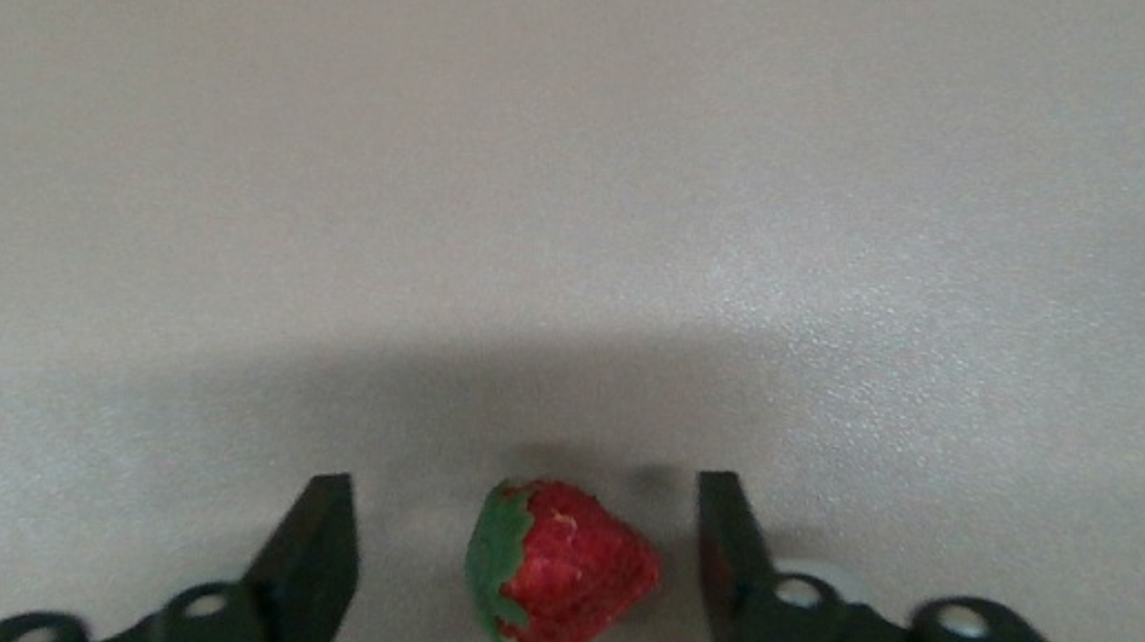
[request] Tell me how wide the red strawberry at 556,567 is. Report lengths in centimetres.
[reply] 2.8 centimetres wide.
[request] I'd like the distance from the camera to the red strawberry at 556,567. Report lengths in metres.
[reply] Close to 0.149 metres.
